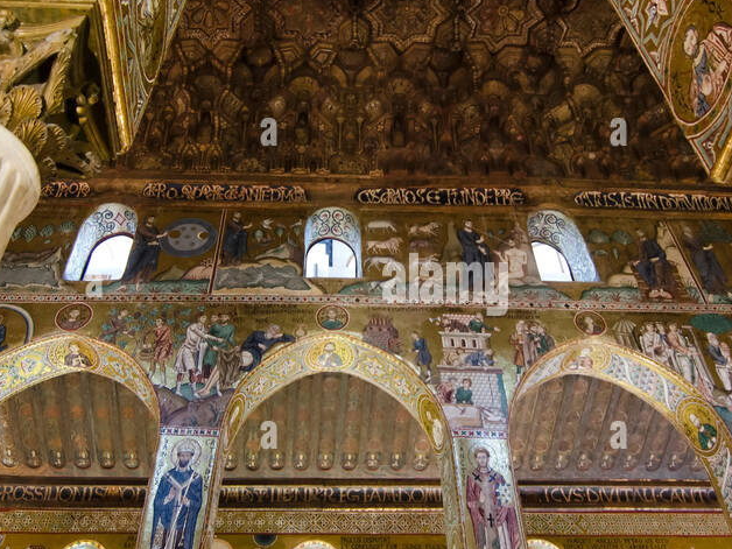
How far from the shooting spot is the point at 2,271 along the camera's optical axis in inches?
343

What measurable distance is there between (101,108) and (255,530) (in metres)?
7.17

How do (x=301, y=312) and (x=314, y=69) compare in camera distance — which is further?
(x=314, y=69)

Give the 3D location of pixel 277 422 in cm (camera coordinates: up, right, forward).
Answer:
(-192, -110, 1035)

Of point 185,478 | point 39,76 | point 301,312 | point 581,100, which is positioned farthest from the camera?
point 581,100

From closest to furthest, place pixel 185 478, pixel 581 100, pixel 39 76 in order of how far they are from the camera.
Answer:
pixel 39 76, pixel 185 478, pixel 581 100

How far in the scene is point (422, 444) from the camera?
10483mm

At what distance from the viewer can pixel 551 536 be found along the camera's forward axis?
10.4m

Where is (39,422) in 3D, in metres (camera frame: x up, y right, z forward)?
(-1.87, -4.02, 10.33)

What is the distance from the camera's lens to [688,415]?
781 centimetres

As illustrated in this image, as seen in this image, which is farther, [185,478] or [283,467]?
[283,467]

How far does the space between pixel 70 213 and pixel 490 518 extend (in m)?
5.99

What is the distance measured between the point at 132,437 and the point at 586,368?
5.85 metres

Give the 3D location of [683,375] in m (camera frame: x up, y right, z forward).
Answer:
(-1.02, 3.21, 7.79)

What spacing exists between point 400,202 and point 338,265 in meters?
1.12

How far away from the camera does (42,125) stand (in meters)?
4.04

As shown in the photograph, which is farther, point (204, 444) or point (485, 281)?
point (485, 281)

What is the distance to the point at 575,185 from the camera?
32.6ft

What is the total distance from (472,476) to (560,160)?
479cm

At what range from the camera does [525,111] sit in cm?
1004

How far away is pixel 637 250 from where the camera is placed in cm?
920

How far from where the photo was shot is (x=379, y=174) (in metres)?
10.1

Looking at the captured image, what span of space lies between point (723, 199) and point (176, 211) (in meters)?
6.62
